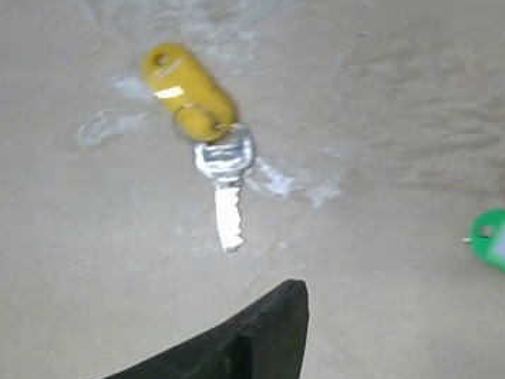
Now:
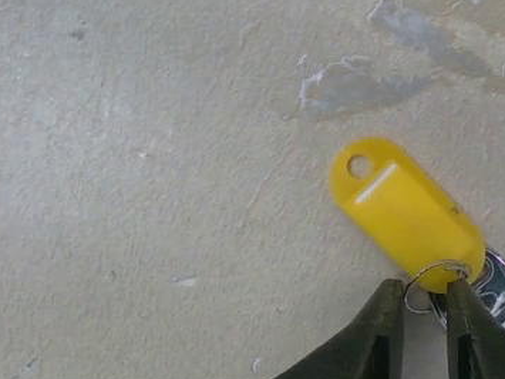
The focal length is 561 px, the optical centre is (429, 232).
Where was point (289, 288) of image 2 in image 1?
[89, 251]
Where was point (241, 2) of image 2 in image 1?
[43, 94]
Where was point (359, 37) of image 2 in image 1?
[105, 99]
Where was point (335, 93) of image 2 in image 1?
[97, 133]
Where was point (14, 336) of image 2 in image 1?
out of view
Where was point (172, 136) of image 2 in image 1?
[19, 172]
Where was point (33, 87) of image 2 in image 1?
out of view
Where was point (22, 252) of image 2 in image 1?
out of view
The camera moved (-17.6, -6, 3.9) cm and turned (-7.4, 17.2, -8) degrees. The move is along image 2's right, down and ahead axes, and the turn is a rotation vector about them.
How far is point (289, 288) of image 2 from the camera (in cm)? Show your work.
Match in image 1: (89, 251)
Lens distortion: small
Corrected for the turn = (89, 251) rotated by (7.4, -17.2, 8) degrees = (-202, 97)
Shift in x = -202 − 289 = -491 px
Pixels from centre = -202 − 429 = -631 px
Depth = (focal length × move right − pixels from centre × move ahead) ÷ shift = (561 × (-17.6) − (-631) × 3.9) ÷ (-491) = (-9873.6 − (-2460.9)) ÷ (-491) = -7412.7 ÷ (-491) = 15.1 cm
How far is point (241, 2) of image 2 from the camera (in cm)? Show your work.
Match in image 1: (43, 94)
Lens distortion: too large to triangulate
Depth ≈ 13.4 cm
